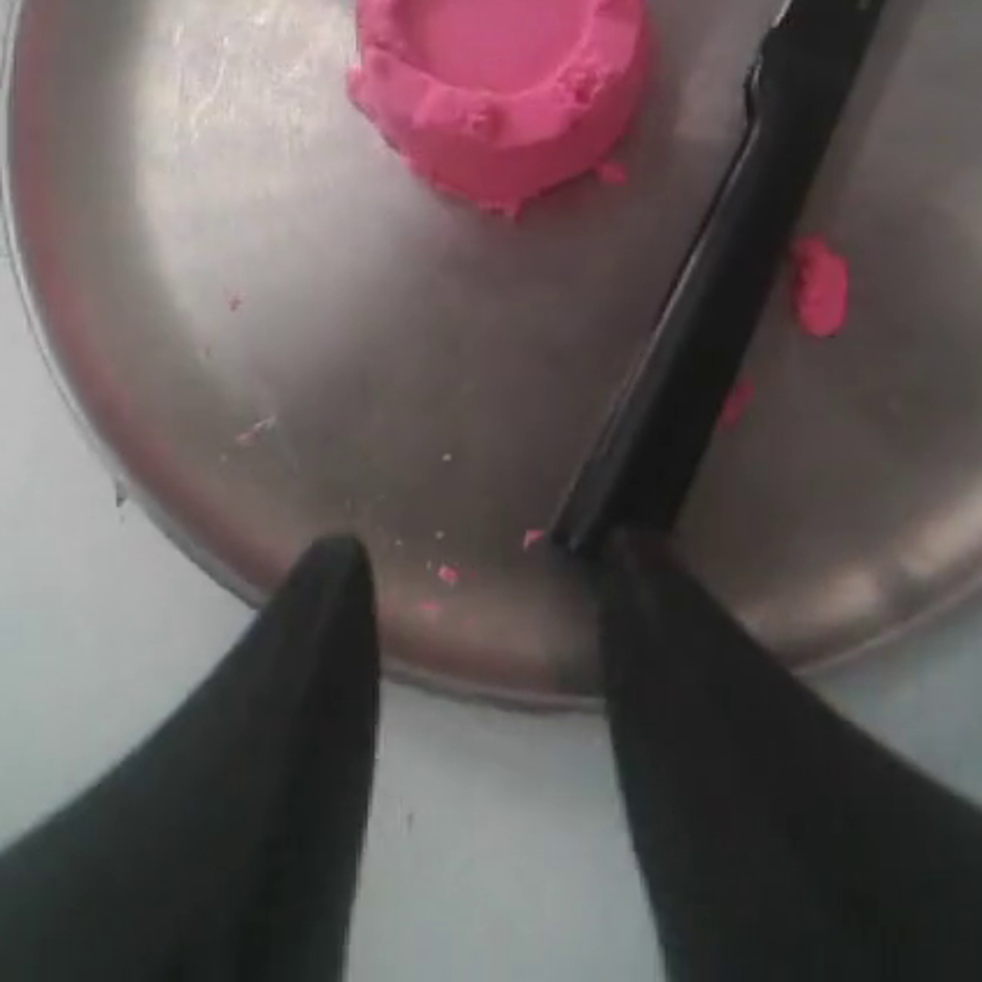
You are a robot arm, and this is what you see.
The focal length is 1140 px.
**Question:** Are my finger tips less than 30 cm off from the knife?
**Answer:** Yes

